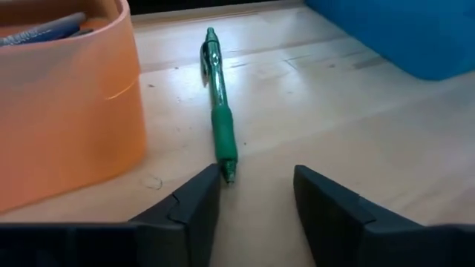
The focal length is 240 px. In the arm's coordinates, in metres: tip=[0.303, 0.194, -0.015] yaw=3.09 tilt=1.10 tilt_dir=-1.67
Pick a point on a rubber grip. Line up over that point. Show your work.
Rubber grip: at (221, 118)
Going straight down, the gripper lands at: (260, 181)
Gap right in the image: about -0.020 m
Gap up in the image: about 0.029 m
Image right, in the arm's axes = (cos(yaw), sin(yaw)) = (cos(3.09), sin(3.09)) = (-0.999, 0.052)
Image up, in the arm's axes = (-sin(yaw), cos(yaw)) = (-0.052, -0.999)
Move = gap right * image right + gap up * image up = -0.020 * (-0.999, 0.052) + 0.029 * (-0.052, -0.999) = (0.018, -0.030) m
Target = tip + move = (0.303, 0.194) + (0.018, -0.030) = (0.321, 0.164) m
Distance to move = sqrt(0.018^2 + (-0.030)^2) = 0.035 m
Lined up before the move (within 0.02 m)? 0.035 >= 0.02, so no
